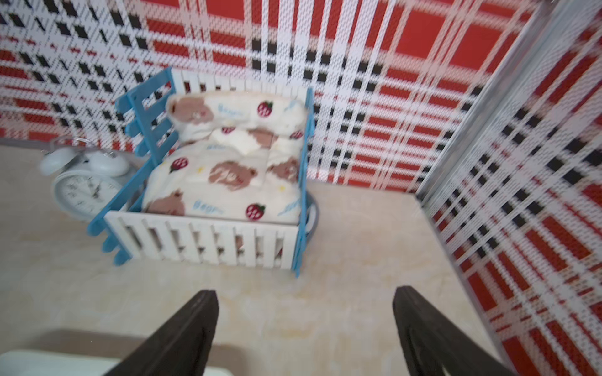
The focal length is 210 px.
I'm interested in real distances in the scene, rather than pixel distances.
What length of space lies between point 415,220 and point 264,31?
1.755 ft

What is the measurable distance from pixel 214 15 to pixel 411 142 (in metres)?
0.50

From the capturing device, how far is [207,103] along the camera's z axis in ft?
1.39

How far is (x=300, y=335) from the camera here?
32.5cm

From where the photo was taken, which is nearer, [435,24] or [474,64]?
[435,24]

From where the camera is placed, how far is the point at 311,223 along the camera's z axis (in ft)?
1.50

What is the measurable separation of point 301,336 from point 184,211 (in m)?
0.27

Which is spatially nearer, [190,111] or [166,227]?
[166,227]

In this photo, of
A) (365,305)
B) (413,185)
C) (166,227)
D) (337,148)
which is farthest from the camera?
(413,185)

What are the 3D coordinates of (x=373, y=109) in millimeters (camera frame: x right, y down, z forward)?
(166, -166, 490)

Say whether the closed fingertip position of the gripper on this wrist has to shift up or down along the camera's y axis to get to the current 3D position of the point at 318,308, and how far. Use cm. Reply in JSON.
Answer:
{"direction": "down", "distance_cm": 14.3}

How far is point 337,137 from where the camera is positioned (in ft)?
1.76

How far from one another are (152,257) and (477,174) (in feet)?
2.30

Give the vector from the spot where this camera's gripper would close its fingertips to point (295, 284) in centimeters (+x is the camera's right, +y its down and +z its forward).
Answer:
(-1.3, 11.5, 28.4)

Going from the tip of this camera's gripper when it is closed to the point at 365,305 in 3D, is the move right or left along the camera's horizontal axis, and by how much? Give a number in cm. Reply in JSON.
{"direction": "right", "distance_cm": 11.2}

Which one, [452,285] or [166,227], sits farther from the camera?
[452,285]

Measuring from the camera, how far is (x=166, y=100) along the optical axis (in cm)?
41.5

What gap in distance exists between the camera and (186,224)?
301mm

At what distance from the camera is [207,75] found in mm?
446

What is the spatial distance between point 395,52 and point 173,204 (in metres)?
0.50

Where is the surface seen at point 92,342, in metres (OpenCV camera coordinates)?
(-0.282, 0.197, 0.282)

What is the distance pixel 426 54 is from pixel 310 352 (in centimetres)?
53.9

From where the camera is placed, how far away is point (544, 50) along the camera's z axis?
0.38 m

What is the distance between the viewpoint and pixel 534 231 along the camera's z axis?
1.266 ft

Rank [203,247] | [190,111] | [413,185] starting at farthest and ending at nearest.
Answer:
[413,185]
[190,111]
[203,247]

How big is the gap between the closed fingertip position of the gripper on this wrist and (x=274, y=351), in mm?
275

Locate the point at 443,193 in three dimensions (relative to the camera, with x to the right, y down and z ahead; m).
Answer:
(0.404, 0.022, 0.603)
